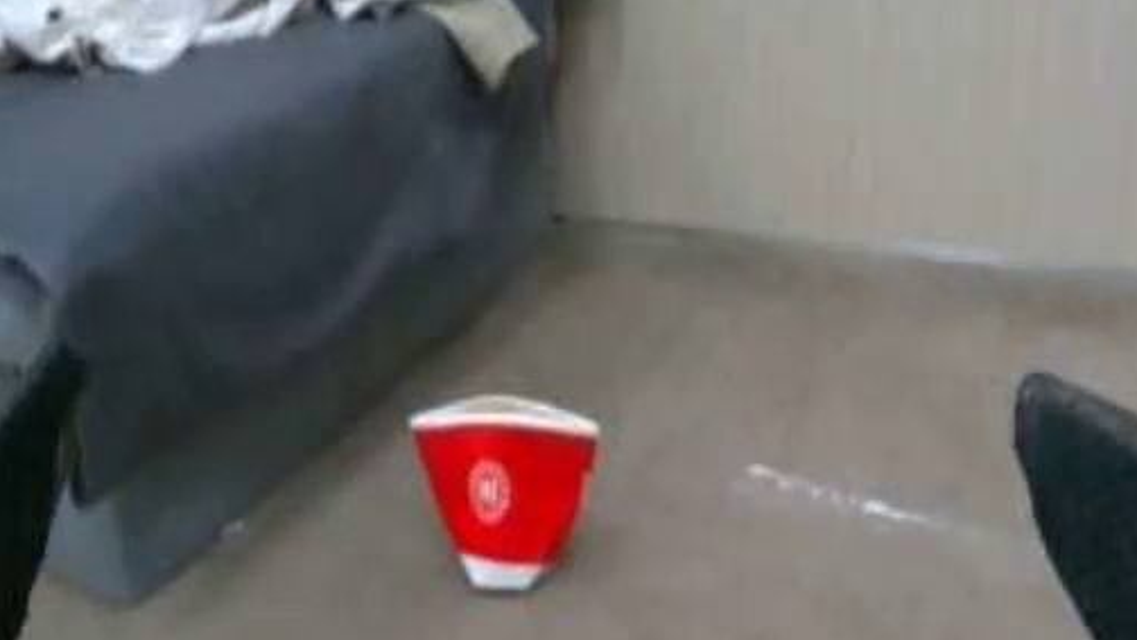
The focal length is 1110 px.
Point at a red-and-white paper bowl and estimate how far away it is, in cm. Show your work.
Pixel: (507, 464)
Edges: (439, 511), (592, 464)
Apparent span = √((592 − 439)² + (511 − 464)²) = 160 px
True span ≈ 12.5 cm
Distance = focal length × true span / apparent span = 1110 × 12.5 / 160 = 86.7 cm
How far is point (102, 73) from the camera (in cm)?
105.3
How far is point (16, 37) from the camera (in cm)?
106.2
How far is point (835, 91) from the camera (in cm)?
120.9
